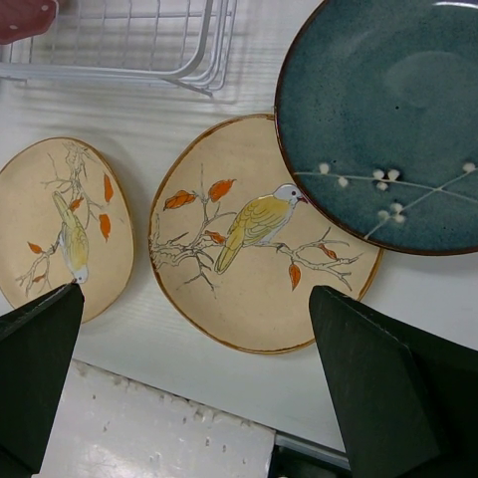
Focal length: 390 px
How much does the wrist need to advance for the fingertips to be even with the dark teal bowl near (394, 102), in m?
Approx. 0.182 m.
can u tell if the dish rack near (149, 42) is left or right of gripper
Left.
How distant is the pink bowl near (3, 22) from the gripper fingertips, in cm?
Approx. 35.5 cm.
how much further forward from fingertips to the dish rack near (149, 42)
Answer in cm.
Approx. 31.7 cm.
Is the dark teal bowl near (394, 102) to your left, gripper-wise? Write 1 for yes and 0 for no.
0
